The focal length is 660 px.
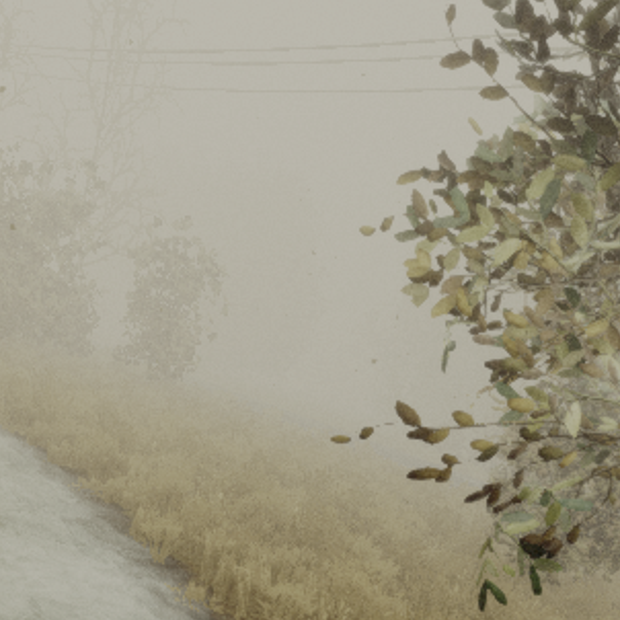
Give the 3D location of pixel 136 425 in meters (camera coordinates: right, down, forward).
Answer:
(-3.34, 2.24, 12.06)

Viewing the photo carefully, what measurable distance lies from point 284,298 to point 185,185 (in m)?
14.6

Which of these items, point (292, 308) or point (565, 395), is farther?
point (292, 308)

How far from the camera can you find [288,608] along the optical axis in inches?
218

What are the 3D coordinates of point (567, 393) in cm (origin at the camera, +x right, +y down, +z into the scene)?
(135, 48, 376)

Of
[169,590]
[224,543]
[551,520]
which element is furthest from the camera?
[224,543]

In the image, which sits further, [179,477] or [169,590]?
[179,477]

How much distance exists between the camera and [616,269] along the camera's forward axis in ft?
12.3

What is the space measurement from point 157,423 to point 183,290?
8.11 m

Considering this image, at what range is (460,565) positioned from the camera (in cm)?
842

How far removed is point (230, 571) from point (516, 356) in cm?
338

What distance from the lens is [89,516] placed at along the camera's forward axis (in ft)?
22.0

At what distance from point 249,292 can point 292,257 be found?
4.57m

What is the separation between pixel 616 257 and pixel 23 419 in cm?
858

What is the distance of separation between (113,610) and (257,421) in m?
13.6

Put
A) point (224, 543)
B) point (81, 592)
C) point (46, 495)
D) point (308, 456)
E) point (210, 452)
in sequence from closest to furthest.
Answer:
point (81, 592)
point (224, 543)
point (46, 495)
point (210, 452)
point (308, 456)

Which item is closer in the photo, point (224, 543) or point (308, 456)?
point (224, 543)

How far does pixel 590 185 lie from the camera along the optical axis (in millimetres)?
3713

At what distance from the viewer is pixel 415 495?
573 inches

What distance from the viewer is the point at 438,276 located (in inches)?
170

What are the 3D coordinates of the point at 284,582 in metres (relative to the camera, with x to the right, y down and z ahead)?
(-0.24, 2.53, 5.80)
